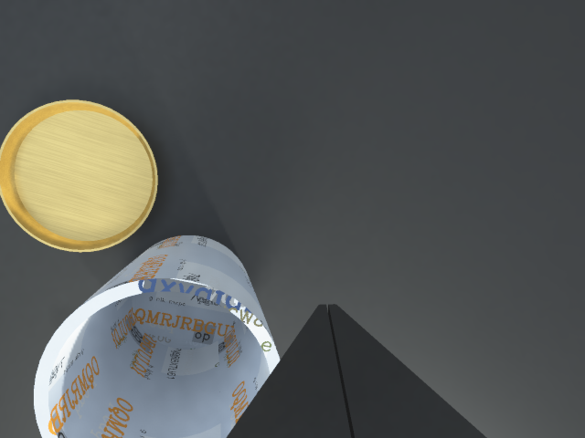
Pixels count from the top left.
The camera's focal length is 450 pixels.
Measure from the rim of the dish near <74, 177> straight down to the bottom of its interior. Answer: 0.9 centimeters
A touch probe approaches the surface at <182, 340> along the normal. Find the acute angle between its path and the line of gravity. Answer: 0°
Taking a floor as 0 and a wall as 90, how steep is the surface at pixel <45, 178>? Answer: 0°
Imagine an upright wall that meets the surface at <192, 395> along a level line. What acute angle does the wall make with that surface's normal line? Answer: 87°
